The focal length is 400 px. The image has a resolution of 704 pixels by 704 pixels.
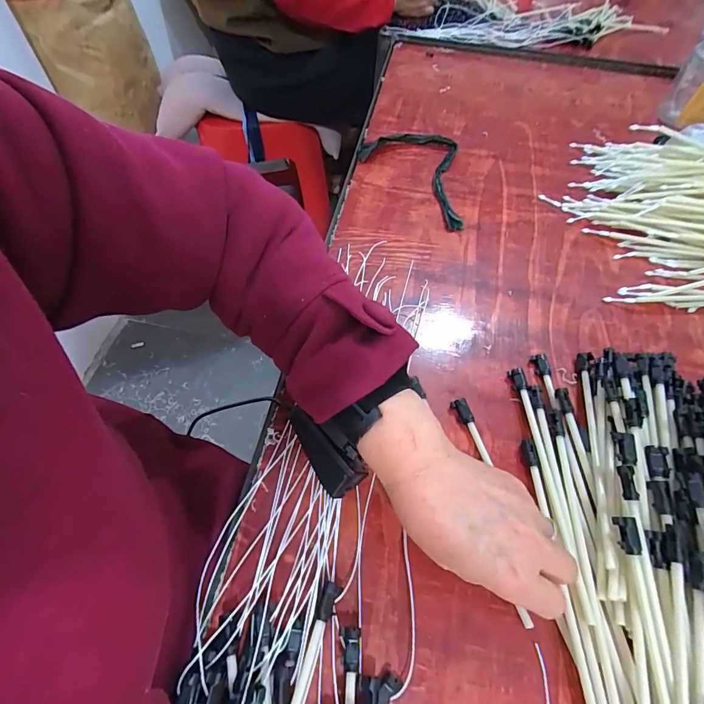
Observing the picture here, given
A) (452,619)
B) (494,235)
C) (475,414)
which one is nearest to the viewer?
(452,619)

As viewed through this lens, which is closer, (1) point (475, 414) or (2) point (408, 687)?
(2) point (408, 687)

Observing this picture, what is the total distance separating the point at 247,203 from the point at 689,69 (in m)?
0.762

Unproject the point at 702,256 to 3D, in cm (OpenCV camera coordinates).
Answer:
(40.5, -11.1, 45.7)

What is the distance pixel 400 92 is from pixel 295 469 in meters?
0.623

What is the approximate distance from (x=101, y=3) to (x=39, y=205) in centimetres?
106.4

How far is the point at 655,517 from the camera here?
0.285m

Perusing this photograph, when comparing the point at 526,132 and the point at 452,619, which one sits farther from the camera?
the point at 526,132

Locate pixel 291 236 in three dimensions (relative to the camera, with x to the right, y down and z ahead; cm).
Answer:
(-4.0, -7.8, 26.5)

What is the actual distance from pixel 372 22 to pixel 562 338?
740 millimetres

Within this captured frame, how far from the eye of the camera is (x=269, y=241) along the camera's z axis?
260 mm

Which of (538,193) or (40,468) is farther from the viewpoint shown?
(538,193)

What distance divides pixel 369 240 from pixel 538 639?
1.314ft

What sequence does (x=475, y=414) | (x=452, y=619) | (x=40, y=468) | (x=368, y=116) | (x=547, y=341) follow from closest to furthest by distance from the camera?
(x=40, y=468) → (x=452, y=619) → (x=475, y=414) → (x=547, y=341) → (x=368, y=116)

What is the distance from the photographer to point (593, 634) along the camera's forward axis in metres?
0.257

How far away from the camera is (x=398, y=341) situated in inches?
10.23

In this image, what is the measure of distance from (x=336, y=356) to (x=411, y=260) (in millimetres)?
247

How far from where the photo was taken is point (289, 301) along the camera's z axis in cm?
25.8

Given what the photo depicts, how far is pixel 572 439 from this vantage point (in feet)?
1.103

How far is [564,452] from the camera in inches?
12.78

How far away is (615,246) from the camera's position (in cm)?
48.3

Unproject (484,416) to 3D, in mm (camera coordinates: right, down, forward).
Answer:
(121, 59, 361)

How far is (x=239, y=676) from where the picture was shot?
0.789ft
